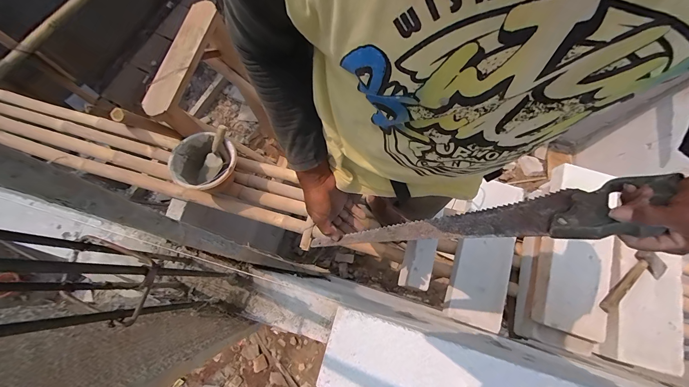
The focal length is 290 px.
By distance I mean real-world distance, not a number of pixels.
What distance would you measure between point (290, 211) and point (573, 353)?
4.086 ft

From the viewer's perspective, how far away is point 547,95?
205 mm

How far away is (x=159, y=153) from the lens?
4.744ft

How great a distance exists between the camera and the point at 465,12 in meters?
0.151

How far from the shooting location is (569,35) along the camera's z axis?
0.158 meters

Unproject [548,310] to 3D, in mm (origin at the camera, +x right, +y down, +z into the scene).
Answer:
(708, 408, 1011)

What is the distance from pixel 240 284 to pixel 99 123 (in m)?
1.563

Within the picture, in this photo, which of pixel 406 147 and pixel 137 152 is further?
pixel 137 152

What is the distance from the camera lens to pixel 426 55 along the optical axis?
0.174m

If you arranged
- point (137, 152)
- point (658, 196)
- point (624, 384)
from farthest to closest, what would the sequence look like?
point (137, 152) > point (624, 384) > point (658, 196)

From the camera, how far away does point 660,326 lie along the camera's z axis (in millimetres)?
1007

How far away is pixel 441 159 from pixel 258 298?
356 millimetres

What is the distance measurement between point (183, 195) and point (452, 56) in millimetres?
1442

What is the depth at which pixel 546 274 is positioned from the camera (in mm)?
1054

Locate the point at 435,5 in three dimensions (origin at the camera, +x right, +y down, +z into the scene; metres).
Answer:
(0.047, -0.097, 0.150)

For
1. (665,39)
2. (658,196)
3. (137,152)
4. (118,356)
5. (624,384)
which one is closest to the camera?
(665,39)

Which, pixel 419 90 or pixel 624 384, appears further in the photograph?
pixel 624 384

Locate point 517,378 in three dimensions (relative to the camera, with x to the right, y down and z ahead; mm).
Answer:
(154, 164, 258)

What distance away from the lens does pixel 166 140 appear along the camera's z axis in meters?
1.495

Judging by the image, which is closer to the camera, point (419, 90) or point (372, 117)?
point (419, 90)

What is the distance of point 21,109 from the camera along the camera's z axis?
1509 mm

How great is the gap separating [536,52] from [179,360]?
1.261 feet

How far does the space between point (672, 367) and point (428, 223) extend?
1190mm
